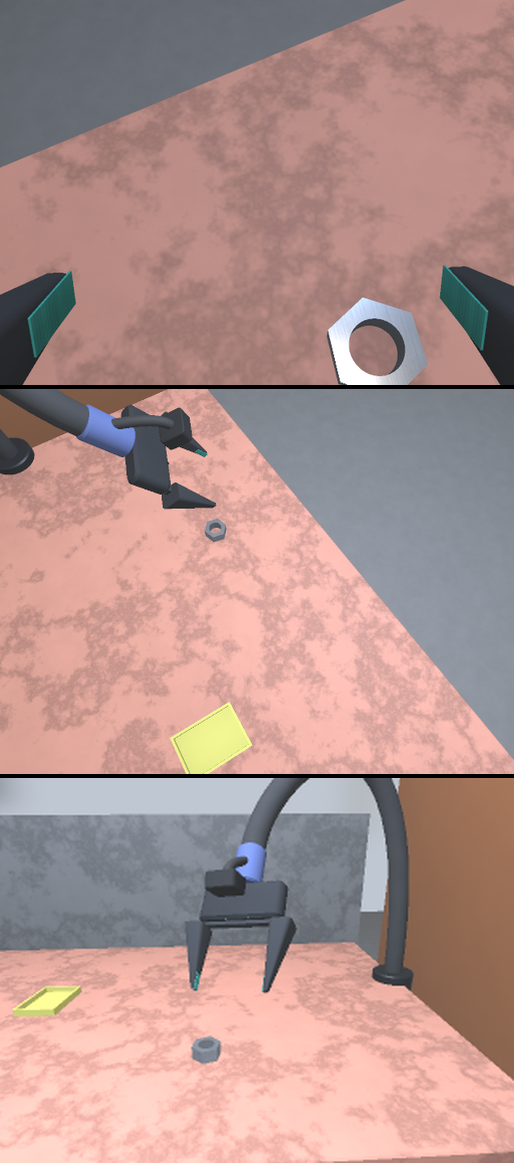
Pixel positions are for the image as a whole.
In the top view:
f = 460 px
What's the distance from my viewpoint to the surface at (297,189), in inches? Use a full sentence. The camera is separated from the surface at (297,189) by 10.4 in.
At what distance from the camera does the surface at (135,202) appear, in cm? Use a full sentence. The distance between the lens and the surface at (135,202) is 27.1 cm.
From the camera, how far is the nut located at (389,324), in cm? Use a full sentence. Along the camera's viewing axis, the nut located at (389,324) is 21.0 cm out.
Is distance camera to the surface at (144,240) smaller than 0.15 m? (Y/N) N
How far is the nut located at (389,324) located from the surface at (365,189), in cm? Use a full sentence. The segment joining the nut located at (389,324) and the surface at (365,189) has a length of 7.9 cm.
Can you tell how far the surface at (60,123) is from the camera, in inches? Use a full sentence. The distance from the camera to the surface at (60,123) is 45.7 in.
